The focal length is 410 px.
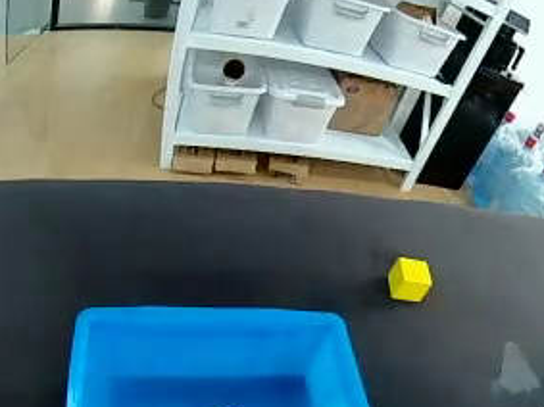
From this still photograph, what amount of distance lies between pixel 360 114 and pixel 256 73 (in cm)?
52.2

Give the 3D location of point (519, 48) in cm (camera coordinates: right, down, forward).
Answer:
(104.9, -76.1, 149.7)

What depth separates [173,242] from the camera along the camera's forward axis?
1.203ft

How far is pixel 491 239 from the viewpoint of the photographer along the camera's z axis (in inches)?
18.93

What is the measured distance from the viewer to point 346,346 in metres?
0.236

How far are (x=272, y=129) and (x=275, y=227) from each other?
3.997 feet

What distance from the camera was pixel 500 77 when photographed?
4.948 feet

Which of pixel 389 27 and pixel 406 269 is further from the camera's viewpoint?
pixel 389 27

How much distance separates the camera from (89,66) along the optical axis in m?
2.211

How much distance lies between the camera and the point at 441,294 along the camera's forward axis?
0.381 metres

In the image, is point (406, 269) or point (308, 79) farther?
point (308, 79)

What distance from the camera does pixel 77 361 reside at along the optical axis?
19.5cm

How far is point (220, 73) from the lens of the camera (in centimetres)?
138.6

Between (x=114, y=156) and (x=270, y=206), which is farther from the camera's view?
(x=114, y=156)

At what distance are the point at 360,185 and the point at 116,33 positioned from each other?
220.9 cm

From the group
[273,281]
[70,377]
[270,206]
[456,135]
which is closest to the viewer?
[70,377]

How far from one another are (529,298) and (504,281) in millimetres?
40

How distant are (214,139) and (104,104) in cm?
77.7

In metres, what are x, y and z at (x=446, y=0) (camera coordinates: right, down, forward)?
(0.741, -1.003, 1.630)

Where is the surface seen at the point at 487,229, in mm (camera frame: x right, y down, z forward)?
(292, 30, 497)

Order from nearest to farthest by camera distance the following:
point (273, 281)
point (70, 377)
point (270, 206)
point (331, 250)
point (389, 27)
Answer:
1. point (70, 377)
2. point (273, 281)
3. point (331, 250)
4. point (270, 206)
5. point (389, 27)

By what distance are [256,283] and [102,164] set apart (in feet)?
4.642

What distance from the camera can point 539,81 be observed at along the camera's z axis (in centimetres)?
210.0
